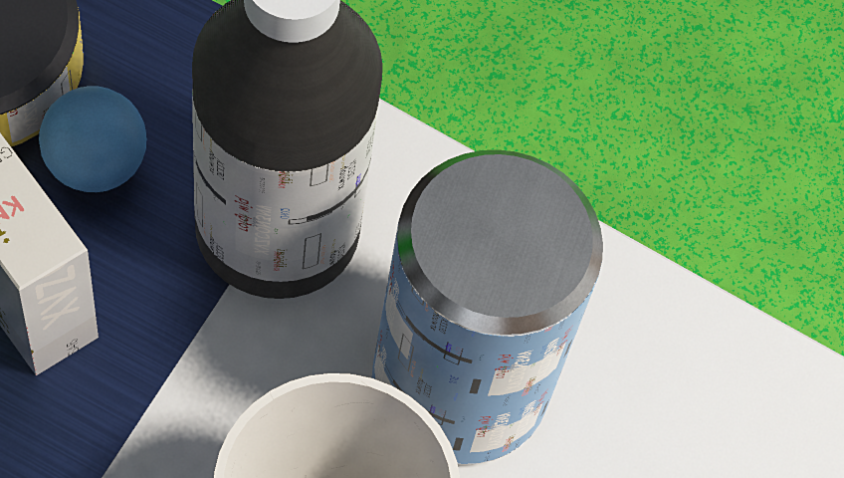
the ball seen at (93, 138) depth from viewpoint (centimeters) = 72.9
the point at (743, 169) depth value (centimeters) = 169.9
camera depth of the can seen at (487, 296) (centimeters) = 62.2
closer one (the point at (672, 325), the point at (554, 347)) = point at (554, 347)
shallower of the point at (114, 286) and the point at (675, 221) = point at (114, 286)
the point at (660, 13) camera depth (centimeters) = 176.4
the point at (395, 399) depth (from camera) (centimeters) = 64.9
